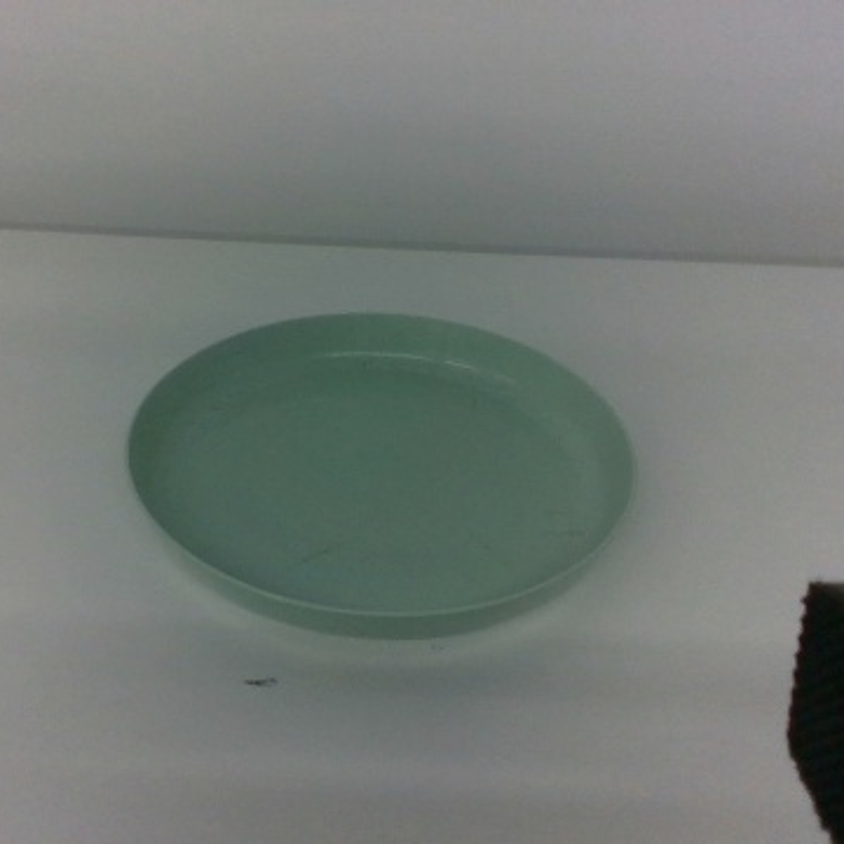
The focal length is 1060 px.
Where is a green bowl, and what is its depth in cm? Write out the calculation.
Pixel: (378, 470)
Opposite edges: (132, 477), (634, 477)
Size in the image = 634 − 132 = 502 px
Real size ≈ 19.0 cm
Distance from the camera = focal length × real size / size in the image = 1060 × 19.0 / 502 = 40.1 cm
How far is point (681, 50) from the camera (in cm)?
56.4
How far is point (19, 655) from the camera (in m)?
0.332
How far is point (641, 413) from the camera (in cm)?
45.6
